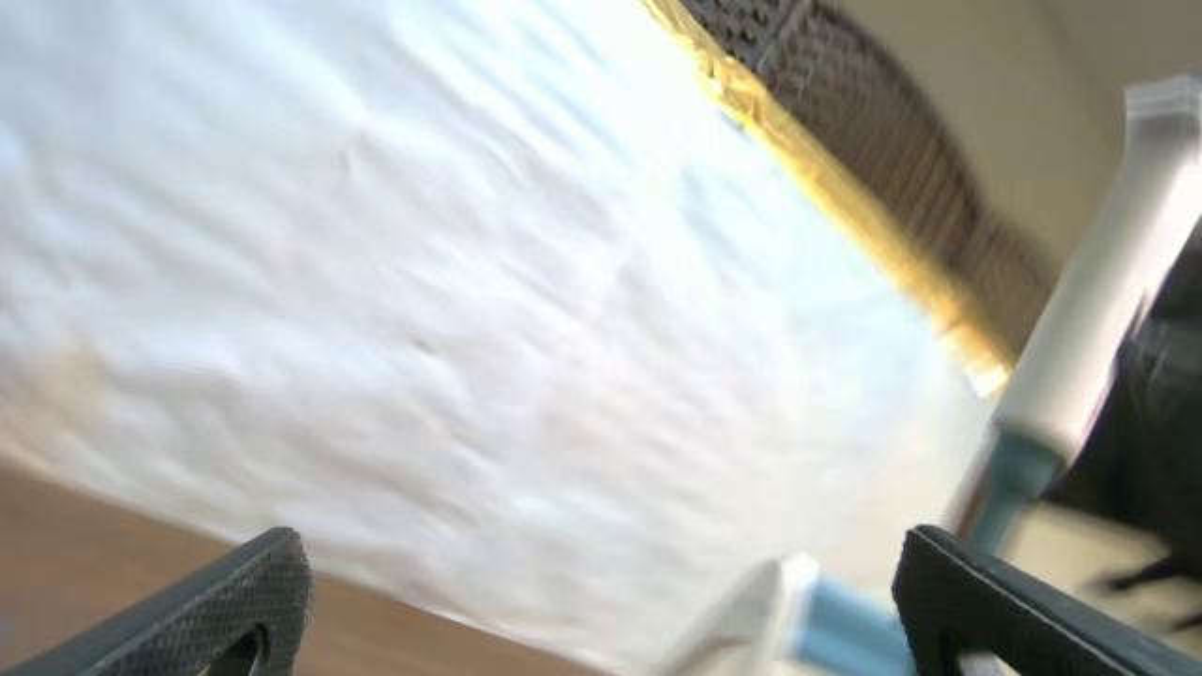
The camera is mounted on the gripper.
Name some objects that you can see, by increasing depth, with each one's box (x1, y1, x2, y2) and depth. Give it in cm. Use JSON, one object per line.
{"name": "white plastic sheet", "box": [0, 0, 988, 670], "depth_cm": 65.1}
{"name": "brown woven basket", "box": [684, 0, 1056, 353], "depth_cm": 75.9}
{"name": "yellow tape strip", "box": [642, 0, 1014, 392], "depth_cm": 96.0}

